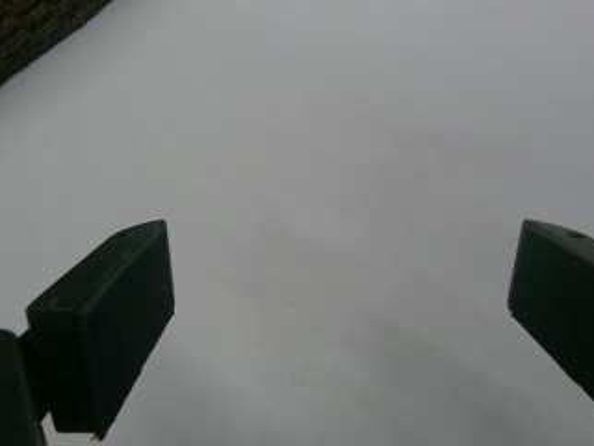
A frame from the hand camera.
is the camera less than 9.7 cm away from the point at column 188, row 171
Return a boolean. false
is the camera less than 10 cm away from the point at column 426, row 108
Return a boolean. false
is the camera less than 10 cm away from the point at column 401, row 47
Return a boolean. false
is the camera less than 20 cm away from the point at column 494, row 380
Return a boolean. true
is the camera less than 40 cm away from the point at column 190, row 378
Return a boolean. true
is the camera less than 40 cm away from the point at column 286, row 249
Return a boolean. true
